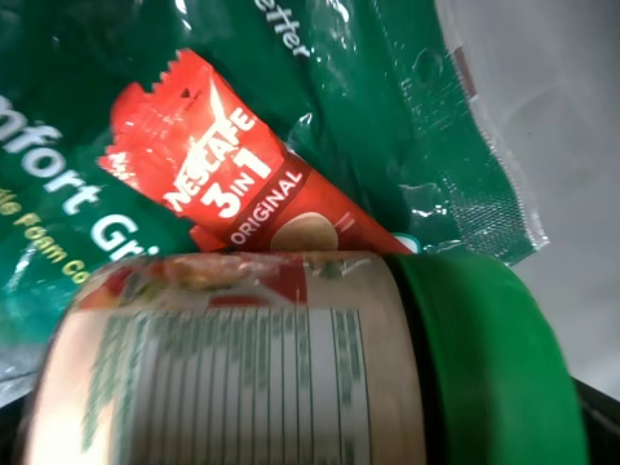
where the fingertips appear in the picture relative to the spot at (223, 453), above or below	above
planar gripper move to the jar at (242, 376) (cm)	left 1 and up 3
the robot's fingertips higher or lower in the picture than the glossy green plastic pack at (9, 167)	lower
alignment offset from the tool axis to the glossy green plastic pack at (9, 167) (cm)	left 7 and up 5
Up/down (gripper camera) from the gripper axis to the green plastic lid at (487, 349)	up
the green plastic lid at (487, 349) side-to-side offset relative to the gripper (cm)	right 3
